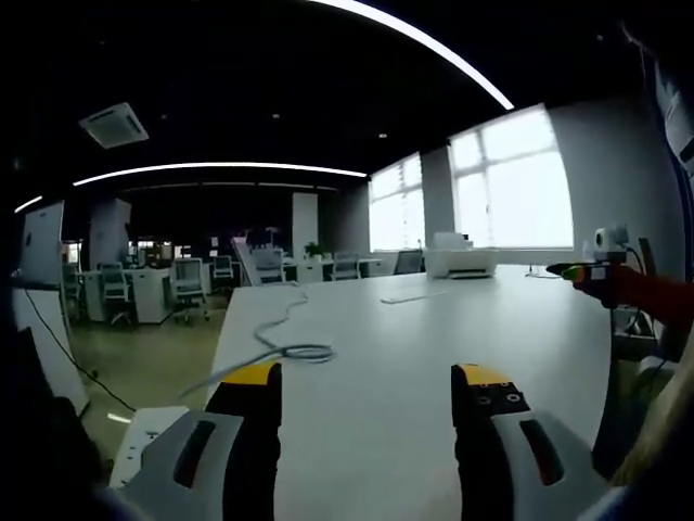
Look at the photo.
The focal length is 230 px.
If I'm looking through this camera, how far away is the point at <332, 432>? Reply in plain English.
Answer: It's 14.9 centimeters away.
Report the depth value at the point at <514, 347>. Reply in plain English.
Answer: About 26.9 centimeters from the camera.
the depth at the point at <512, 170>? Reply in plain English.
Answer: 226.9 centimeters or so.
Which is nearest the camera out of the point at <320, 383> and the point at <286, 333>? Reply in plain English.
Answer: The closer one is the point at <320, 383>.
